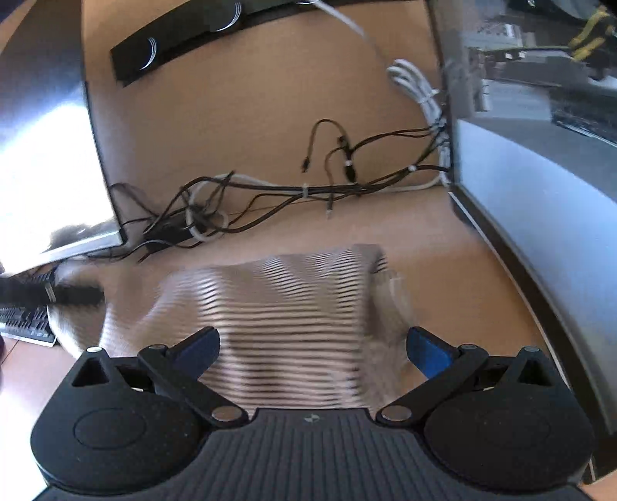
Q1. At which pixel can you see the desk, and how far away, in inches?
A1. [251, 116], 15.3 in

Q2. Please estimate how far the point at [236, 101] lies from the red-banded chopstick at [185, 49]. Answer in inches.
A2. red-banded chopstick not found

